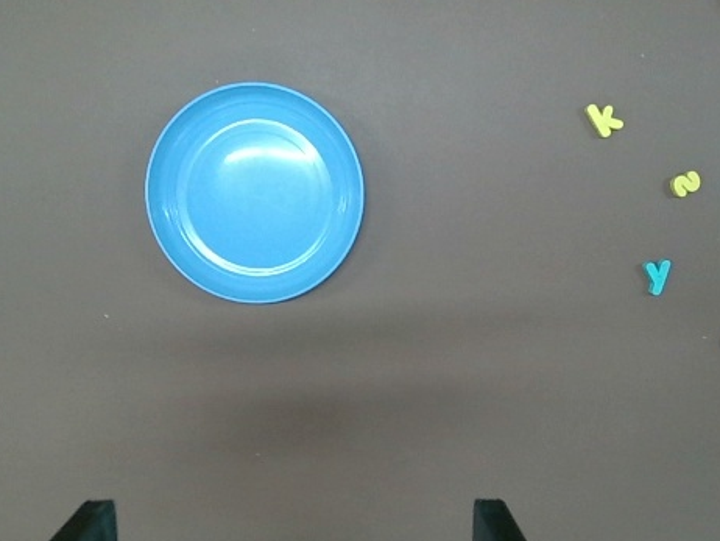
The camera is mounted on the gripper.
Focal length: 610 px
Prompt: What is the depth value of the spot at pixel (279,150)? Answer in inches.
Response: 22.0 inches from the camera.

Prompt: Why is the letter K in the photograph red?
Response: It is yellow, not red.

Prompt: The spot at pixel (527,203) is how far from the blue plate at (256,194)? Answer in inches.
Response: Around 10.1 inches, point to point.

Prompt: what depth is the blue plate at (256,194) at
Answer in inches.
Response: Depth: 22.2 inches.

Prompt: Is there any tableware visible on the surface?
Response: Yes, there is.

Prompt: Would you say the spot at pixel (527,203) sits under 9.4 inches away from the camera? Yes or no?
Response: no

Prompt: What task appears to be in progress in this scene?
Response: Possibly picking up small letters

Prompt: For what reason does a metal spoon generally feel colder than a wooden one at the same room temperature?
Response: Metal conducts heat away from the hand more quickly than wood does.

